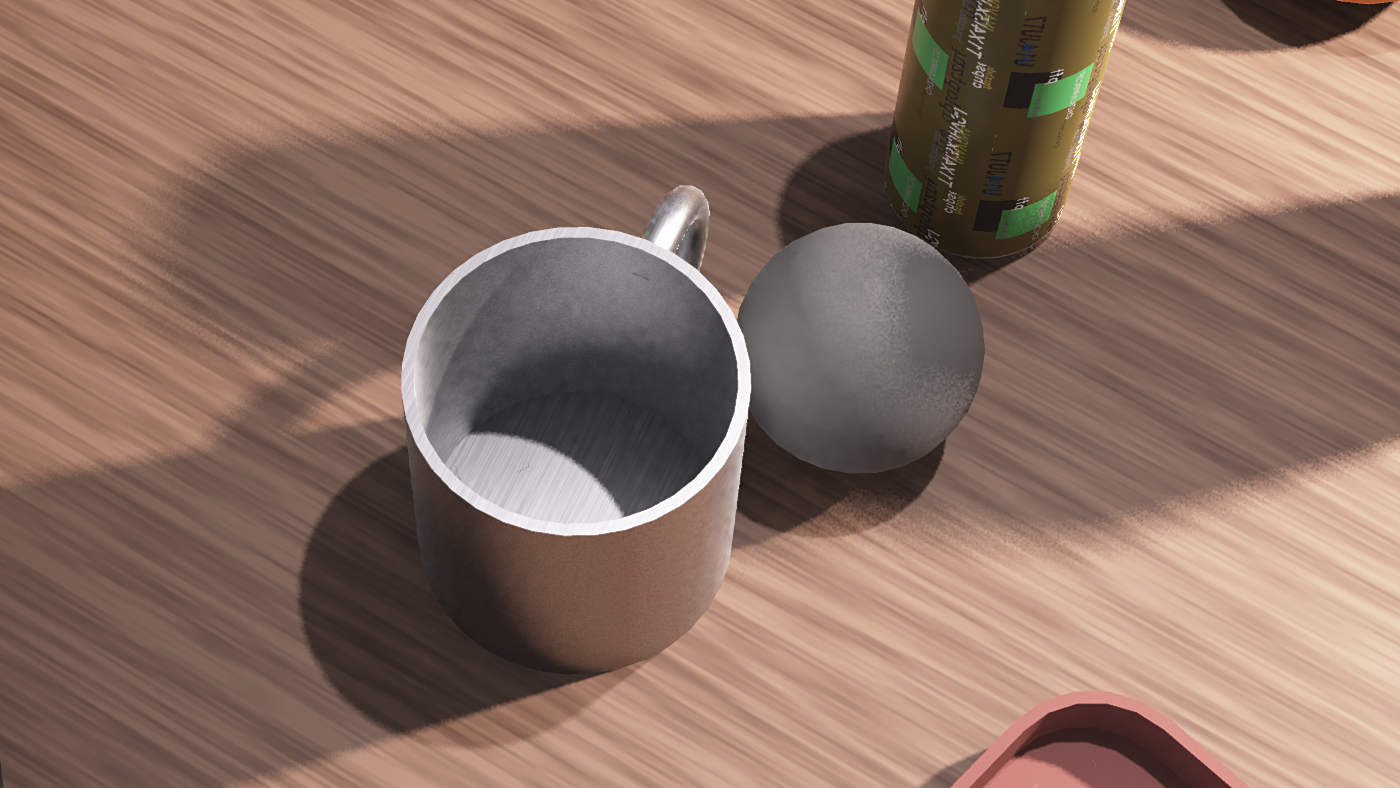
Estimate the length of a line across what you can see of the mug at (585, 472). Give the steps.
Physical span ≈ 11.9 cm
Opposite edges: (558, 228), (608, 670)
Apparent span = sqrt((608 - 558)^2 + (670 - 228)^2) = 445 px
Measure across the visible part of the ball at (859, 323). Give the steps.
Physical span ≈ 6.6 cm
Opposite edges: (846, 223), (880, 471)
Apparent span = sqrt((880 - 846)^2 + (471 - 223)^2) = 250 px
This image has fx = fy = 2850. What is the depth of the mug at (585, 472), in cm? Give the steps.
Distance from the camera = focal length * physical span / apparent span = 2850 * 11.9 / 445 = 76.2 cm
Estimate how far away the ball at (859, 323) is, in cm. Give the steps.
Distance from the camera = focal length * physical span / apparent span = 2850 * 6.6 / 250 = 75.2 cm
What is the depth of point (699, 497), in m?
0.68
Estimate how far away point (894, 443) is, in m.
0.74
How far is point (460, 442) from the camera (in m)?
0.77
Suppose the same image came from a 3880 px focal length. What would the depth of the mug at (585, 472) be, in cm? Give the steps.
Distance from the camera = focal length * physical span / apparent span = 3880 * 11.9 / 445 = 103.8 cm
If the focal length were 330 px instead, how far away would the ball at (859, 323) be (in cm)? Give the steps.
Distance from the camera = focal length * physical span / apparent span = 330 * 6.6 / 250 = 8.7 cm
